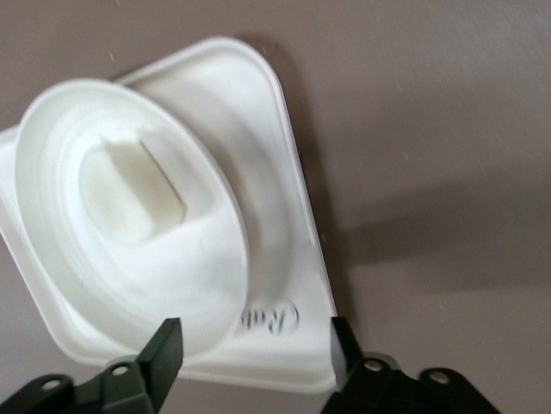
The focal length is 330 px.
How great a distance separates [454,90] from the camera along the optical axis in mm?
146

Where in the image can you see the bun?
(133, 189)

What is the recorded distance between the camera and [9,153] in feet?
0.907

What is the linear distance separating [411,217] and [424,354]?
0.278 ft

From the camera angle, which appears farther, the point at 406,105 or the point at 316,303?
the point at 316,303

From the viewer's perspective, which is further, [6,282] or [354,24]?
[6,282]

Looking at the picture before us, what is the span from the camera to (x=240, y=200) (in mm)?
201

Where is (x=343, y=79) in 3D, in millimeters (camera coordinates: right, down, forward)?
(32, -63, 163)

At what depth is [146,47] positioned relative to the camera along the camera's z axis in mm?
200

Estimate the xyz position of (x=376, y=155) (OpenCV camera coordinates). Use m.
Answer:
(0.050, -0.026, 0.167)

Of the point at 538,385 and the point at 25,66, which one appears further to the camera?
the point at 25,66

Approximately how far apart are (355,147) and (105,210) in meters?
0.149

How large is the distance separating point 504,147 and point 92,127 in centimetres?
24.1

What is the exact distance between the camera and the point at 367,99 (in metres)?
0.161

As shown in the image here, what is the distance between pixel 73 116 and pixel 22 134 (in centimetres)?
3.9

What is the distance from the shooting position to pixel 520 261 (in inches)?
6.17

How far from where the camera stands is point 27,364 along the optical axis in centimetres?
38.7

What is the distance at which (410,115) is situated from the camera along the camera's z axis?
6.13 inches
